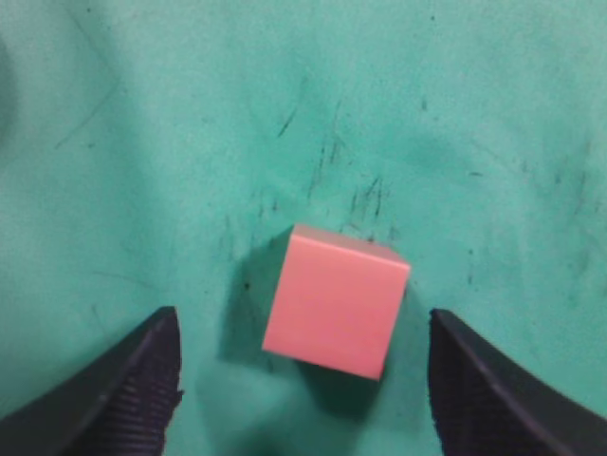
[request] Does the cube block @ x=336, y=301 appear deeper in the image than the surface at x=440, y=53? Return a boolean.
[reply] False
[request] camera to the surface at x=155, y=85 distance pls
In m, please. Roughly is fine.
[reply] 0.15
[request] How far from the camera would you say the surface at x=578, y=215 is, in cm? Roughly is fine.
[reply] 15
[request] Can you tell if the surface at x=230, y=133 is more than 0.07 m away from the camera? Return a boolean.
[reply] True
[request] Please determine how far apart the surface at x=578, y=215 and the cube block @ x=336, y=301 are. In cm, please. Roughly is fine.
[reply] 9
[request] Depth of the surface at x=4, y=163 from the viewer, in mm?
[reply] 149
